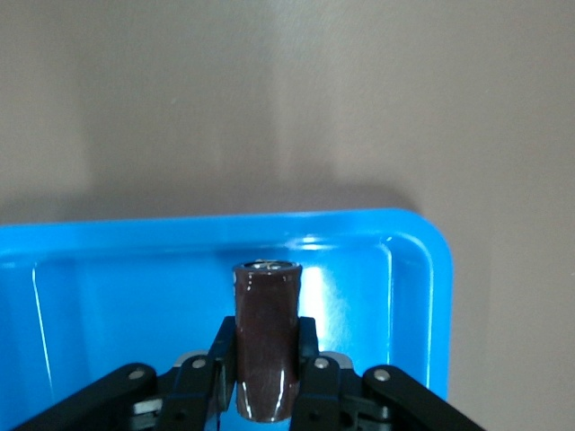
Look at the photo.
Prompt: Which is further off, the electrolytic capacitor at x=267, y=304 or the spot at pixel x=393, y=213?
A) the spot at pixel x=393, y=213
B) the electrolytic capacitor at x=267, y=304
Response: A

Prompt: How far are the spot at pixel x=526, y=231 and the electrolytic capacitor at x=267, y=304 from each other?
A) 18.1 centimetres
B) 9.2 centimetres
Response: A

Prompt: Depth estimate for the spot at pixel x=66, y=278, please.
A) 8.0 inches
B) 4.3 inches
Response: A

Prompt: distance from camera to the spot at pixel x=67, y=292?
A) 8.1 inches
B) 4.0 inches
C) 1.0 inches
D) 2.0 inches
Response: A

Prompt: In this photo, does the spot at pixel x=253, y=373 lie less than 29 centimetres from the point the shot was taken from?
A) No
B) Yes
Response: B

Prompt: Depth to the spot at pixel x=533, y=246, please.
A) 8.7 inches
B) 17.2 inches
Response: A

